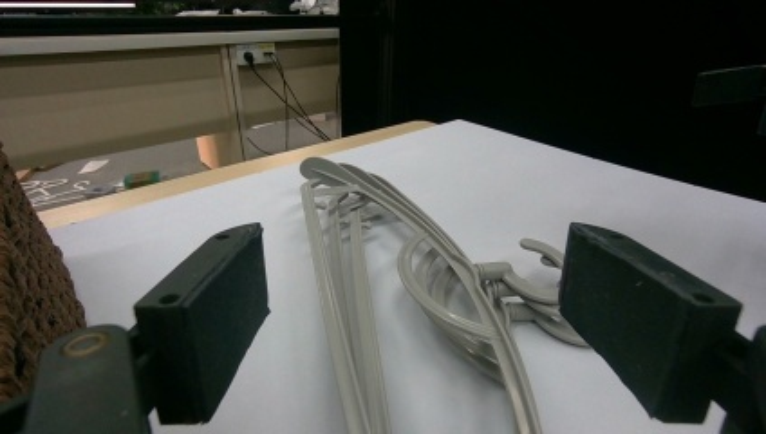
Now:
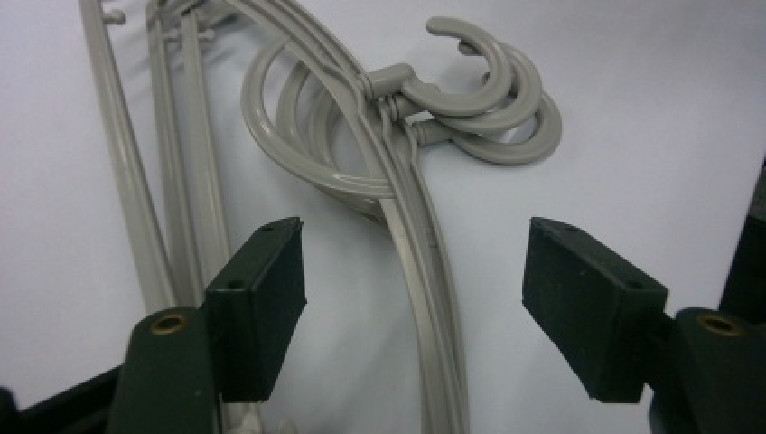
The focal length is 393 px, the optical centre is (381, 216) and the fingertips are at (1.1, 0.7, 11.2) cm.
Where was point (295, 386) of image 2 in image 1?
out of view
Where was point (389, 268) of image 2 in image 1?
[487, 400]
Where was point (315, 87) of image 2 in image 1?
[436, 268]
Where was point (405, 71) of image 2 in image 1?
[506, 266]
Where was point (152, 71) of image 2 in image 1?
[330, 237]
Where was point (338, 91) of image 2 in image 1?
[461, 270]
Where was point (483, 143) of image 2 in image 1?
[559, 326]
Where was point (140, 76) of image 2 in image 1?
[320, 239]
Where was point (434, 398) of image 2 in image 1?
out of view
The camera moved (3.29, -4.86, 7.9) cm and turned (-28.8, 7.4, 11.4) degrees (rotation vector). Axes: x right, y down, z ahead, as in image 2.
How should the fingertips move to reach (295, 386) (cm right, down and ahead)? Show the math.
In image 1: out of view, so can't triangulate
Estimated depth: about 14.5 cm
Right of the camera = (x - centre x) * depth / focal length = (295 - 381) * 14.5 / 393 = -3.2 cm
Down from the camera = (y - centre y) * depth / focal length = (386 - 216) * 14.5 / 393 = 6.3 cm
Offset = (right, down, depth) - fingertips = (-3.2, 6.3, 14.5) - (1.1, 0.7, 11.2) = (-4.3, 5.6, 3.3) cm
If I closed now, would that point be between the fingertips? no
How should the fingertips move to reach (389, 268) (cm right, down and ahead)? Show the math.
In image 1: (487, 400)
Lens distortion: small
Corrected for the turn = (487, 400) rotated by (28.8, -7.4, -11.4) degrees = (439, 173)
Shift in y = 173 - 268 = -95 px
Pixels from centre = 173 - 216 = -43 px
Depth = (focal length * move down - pixels from centre * move ahead) / shift = (393 * (-4.86) - (-43) * 7.9) / (-95) = (-1909.98 - (-339.7)) / (-95) = -1570.28 / (-95) = 16.5 cm
Right of the camera = (x - centre x) * depth / focal length = (389 - 381) * 16.5 / 393 = 0.3 cm
Down from the camera = (y - centre y) * depth / focal length = (268 - 216) * 16.5 / 393 = 2.2 cm
Offset = (right, down, depth) - fingertips = (0.3, 2.2, 16.5) - (1.1, 0.7, 11.2) = (-0.8, 1.5, 5.3) cm
If I closed now, would that point be between the fingertips? no
